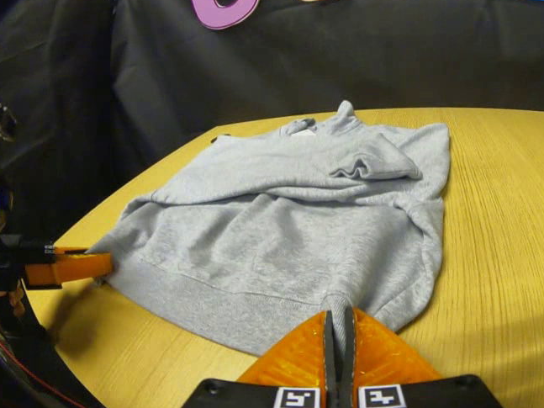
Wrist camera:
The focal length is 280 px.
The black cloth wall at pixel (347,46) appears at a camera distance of 50.9 cm.
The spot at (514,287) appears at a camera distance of 13.4 cm.
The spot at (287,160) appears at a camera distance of 38.9 cm.
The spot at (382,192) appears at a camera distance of 26.9 cm.
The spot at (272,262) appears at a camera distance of 23.3 cm.
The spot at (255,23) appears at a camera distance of 56.1 cm.
